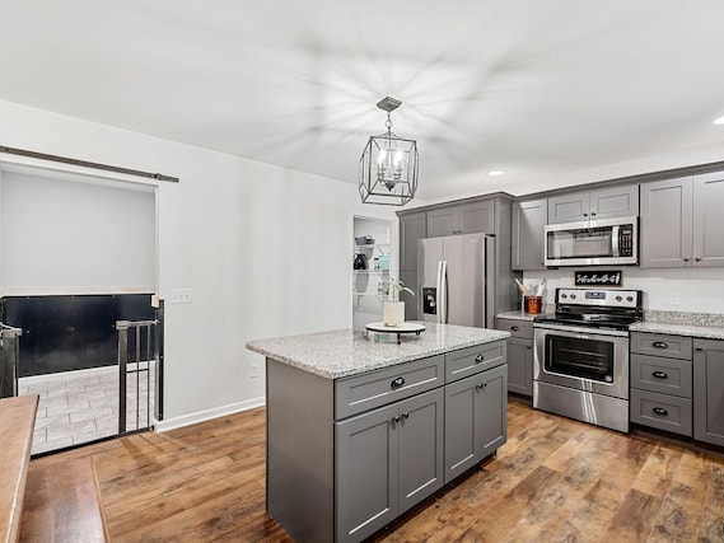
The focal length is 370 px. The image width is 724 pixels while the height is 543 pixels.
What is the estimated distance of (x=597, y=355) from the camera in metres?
3.28

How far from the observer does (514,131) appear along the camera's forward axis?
2874 millimetres

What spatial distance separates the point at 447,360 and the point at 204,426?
2298mm

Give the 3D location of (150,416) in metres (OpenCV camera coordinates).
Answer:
(-1.88, 1.30, 3.35)

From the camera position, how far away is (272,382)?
2.02 m

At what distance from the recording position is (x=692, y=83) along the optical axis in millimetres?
2133

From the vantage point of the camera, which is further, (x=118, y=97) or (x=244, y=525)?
(x=118, y=97)

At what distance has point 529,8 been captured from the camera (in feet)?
5.08

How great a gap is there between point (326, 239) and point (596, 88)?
9.31 ft

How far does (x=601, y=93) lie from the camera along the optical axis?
2272 millimetres

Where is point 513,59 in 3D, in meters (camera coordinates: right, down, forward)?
(0.78, -1.09, 1.91)

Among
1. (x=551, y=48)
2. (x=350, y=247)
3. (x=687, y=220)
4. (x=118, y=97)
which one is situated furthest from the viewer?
(x=350, y=247)

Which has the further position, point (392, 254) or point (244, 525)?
point (392, 254)

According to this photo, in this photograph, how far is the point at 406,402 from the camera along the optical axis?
1.92 metres

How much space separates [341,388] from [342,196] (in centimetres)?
316

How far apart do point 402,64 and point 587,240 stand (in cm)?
272

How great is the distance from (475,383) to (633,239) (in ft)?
7.27

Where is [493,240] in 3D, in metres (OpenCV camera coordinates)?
(1.43, -0.33, 4.05)

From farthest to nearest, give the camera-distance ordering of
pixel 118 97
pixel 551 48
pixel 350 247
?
pixel 350 247 → pixel 118 97 → pixel 551 48

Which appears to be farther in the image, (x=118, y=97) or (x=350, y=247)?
(x=350, y=247)

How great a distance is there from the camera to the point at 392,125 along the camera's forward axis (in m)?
2.77

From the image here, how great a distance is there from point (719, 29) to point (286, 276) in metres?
3.50

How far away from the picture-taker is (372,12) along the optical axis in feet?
5.23
